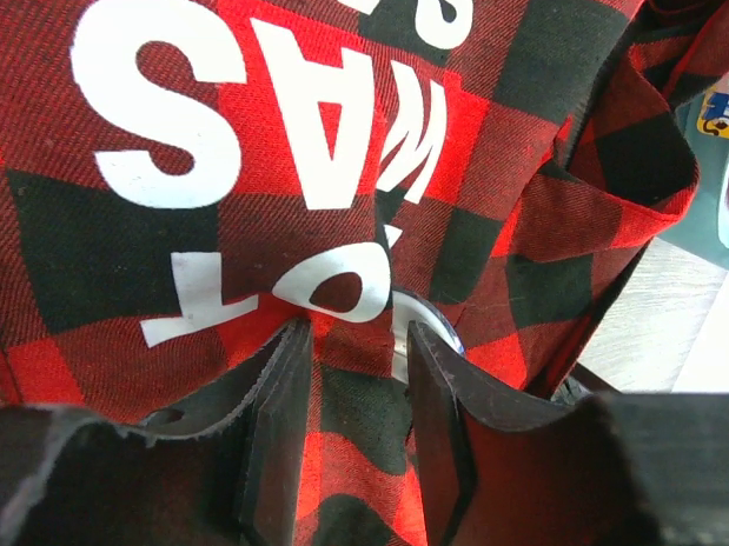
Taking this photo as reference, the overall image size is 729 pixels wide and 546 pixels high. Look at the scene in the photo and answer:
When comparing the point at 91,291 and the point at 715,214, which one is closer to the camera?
the point at 91,291

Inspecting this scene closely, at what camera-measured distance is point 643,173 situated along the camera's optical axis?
19.0cm

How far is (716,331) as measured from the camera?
2.069ft

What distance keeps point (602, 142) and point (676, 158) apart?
3.7cm

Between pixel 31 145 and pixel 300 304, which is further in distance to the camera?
pixel 300 304

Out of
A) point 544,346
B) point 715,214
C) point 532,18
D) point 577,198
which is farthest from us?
point 715,214

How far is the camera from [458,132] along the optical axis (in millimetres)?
152

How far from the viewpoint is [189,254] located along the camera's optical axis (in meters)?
0.102

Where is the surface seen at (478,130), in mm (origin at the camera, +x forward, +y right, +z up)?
(157, 39, 49)

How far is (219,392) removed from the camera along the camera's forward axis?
8.7 cm

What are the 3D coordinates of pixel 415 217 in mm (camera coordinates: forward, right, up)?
(156, 17, 19)

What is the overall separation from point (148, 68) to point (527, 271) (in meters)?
0.170

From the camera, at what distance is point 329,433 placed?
174 mm

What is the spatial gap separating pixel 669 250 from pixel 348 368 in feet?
1.114

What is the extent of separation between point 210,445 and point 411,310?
10.0 cm

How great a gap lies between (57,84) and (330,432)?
5.46 inches

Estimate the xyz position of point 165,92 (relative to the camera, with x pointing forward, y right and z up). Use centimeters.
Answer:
(8.4, -3.6, 3.3)

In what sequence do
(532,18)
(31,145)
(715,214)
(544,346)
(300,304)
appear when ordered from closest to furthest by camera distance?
(31,145) < (300,304) < (532,18) < (544,346) < (715,214)

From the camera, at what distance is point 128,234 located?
0.095 metres

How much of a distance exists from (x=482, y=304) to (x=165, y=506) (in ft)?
0.557

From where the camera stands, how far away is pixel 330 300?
12.3 cm

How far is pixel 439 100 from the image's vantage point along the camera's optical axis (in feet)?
0.454

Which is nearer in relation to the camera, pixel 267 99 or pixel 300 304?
pixel 267 99
